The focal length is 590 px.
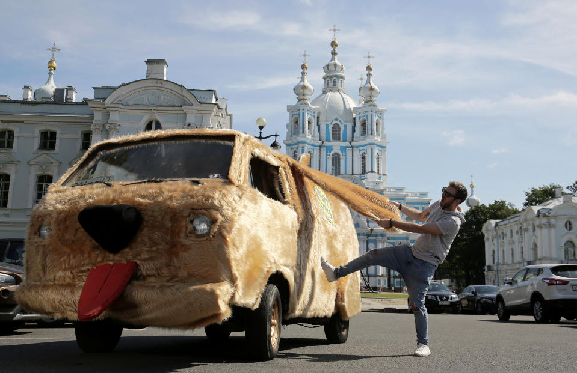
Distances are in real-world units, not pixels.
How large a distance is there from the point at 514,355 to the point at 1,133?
122ft

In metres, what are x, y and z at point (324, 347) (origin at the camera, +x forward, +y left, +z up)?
(7.25, -0.45, -1.99)

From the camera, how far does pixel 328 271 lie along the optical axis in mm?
6535

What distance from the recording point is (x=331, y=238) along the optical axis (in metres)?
7.42

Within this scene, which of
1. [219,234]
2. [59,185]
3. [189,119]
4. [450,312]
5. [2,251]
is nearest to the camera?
[219,234]

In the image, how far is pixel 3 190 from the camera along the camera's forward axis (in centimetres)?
3597

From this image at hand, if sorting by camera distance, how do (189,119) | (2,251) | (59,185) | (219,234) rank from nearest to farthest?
(219,234), (59,185), (2,251), (189,119)

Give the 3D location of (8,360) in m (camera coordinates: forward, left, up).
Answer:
(5.27, 2.51, -1.56)

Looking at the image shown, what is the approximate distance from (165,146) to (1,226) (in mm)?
33563

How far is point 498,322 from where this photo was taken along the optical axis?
15367 mm

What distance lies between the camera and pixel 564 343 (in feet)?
25.8

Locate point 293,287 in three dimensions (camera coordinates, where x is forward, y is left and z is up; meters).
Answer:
(5.81, -0.05, -1.00)

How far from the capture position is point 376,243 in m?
74.2

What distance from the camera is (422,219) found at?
684cm

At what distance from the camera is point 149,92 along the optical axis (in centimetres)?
3525

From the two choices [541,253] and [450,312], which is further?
[541,253]

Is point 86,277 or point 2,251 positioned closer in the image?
point 86,277

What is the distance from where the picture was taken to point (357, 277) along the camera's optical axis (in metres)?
8.38

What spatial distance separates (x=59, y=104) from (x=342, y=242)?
110 feet

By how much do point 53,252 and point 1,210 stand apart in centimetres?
3398

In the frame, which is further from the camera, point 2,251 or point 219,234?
point 2,251

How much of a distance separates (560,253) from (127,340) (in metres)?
65.8

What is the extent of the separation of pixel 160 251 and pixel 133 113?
3208 centimetres
